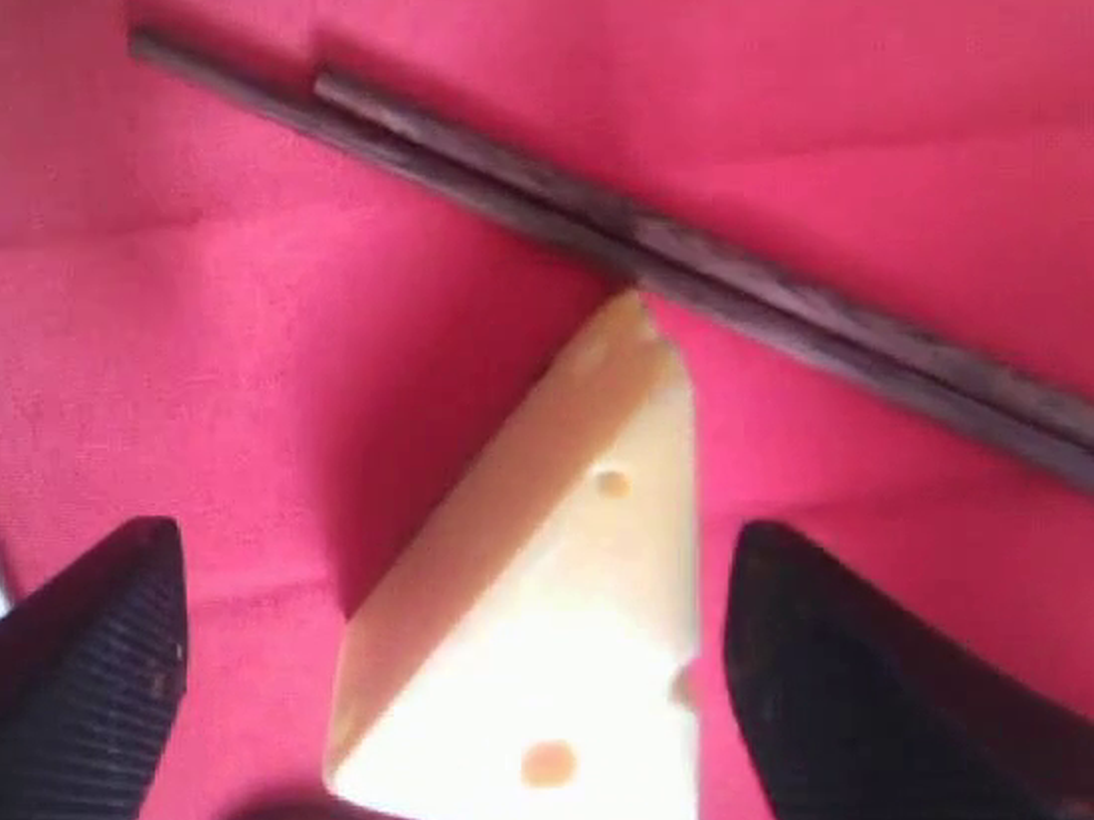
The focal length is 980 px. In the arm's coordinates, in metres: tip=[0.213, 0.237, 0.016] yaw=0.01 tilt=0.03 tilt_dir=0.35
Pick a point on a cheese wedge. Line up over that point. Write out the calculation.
Cheese wedge: pixel (557, 617)
Going straight down, the gripper lands at: (466, 592)
Gap right in the picture ≈ 0.011 m
Gap up in the picture ≈ -0.001 m
Picture right, in the arm's axes = (cos(yaw), sin(yaw)) = (cos(0.01), sin(0.01)) = (1.000, 0.010)
Picture up, in the arm's axes = (-sin(yaw), cos(yaw)) = (-0.010, 1.000)
Move = gap right × picture right + gap up × picture up = 0.011 × (1.000, 0.010) + (-0.001) × (-0.010, 1.000) = (0.011, -0.001) m
New position = tip + move = (0.213, 0.237) + (0.011, -0.001) = (0.224, 0.236) m
Distance to move = √(0.011² + (-0.001)²) = 0.011 m
Lined up before moving (within 0.02 m)? 0.011 < 0.02, so yes
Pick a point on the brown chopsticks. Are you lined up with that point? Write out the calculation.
Brown chopsticks: pixel (617, 235)
Going straight down, the gripper lands at: (466, 592)
Gap right in the picture ≈ 0.021 m
Gap up in the picture ≈ 0.037 m
Picture right, in the arm's axes = (cos(yaw), sin(yaw)) = (cos(0.01), sin(0.01)) = (1.000, 0.010)
Picture up, in the arm's axes = (-sin(yaw), cos(yaw)) = (-0.010, 1.000)
Move = gap right × picture right + gap up × picture up = 0.021 × (1.000, 0.010) + 0.037 × (-0.010, 1.000) = (0.021, 0.037) m
New position = tip + move = (0.213, 0.237) + (0.021, 0.037) = (0.234, 0.274) m
Distance to move = √(0.021² + 0.037²) = 0.043 m
Lined up (within 0.02 m)? 0.043 ≥ 0.02, so no
